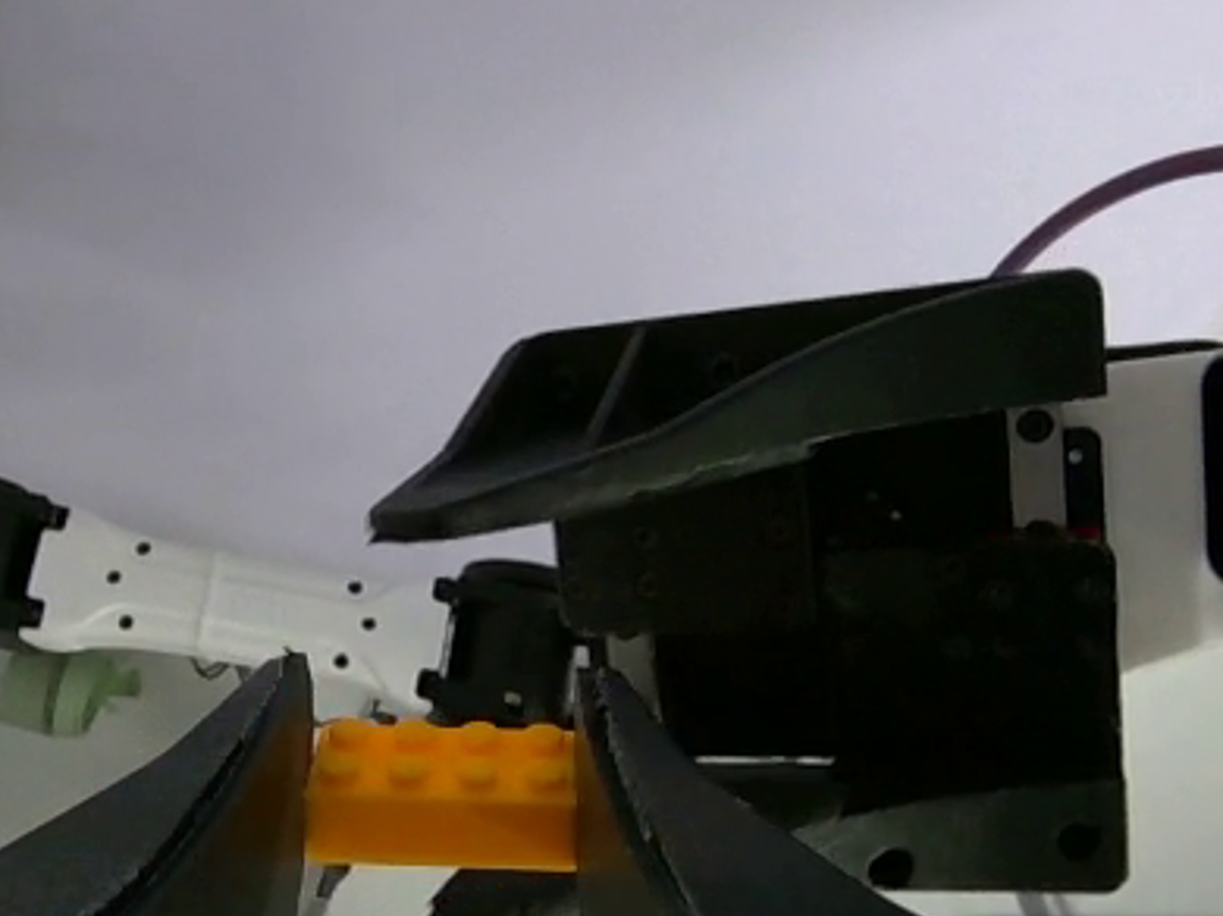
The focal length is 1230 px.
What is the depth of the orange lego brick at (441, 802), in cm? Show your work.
Real size ≈ 1.7 cm
Edges: (439, 866), (444, 725)
Size in pixels = √((444 - 439)² + (866 - 725)²) = 141 px
Depth = focal length × real size / size in pixels = 1230 × 1.7 / 141 = 14.8 cm
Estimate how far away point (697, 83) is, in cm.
73.5
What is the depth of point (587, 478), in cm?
17.6
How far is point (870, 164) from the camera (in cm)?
76.8
